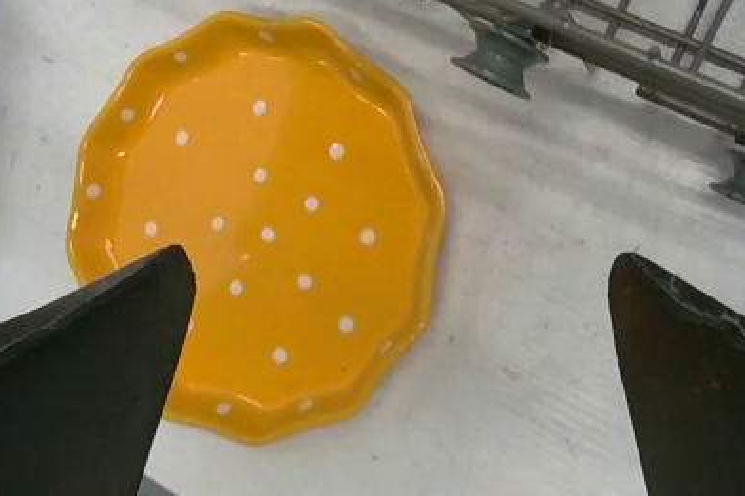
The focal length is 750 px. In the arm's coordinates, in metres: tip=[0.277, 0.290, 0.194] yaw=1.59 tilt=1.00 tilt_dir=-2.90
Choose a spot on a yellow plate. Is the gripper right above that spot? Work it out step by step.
Yellow plate: at (249, 143)
Spot straight below the gripper: (551, 256)
Gap right in the image ≈ -0.142 m
Gap up in the image ≈ 0.053 m
Image right, in the arm's axes = (cos(yaw), sin(yaw)) = (cos(1.59), sin(1.59)) = (-0.019, 1.000)
Image up, in the arm's axes = (-sin(yaw), cos(yaw)) = (-1.000, -0.019)
Move = gap right · image right + gap up · image up = -0.142 · (-0.019, 1.000) + 0.053 · (-1.000, -0.019) = (-0.050, -0.143) m
Target = tip + move = (0.277, 0.290) + (-0.050, -0.143) = (0.227, 0.147) m
Length of the move = √((-0.050)² + (-0.143)²) = 0.151 m
Lined up (within 0.02 m)? 0.151 ≥ 0.02, so no
